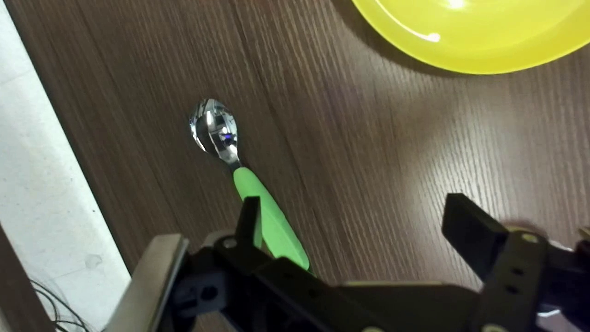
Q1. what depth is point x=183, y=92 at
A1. 23.3 cm.

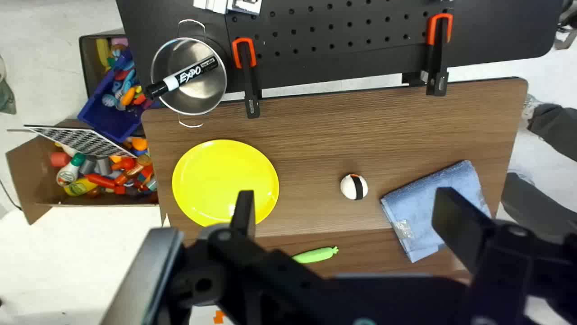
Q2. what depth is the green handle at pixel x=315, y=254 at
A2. 68.1 cm.

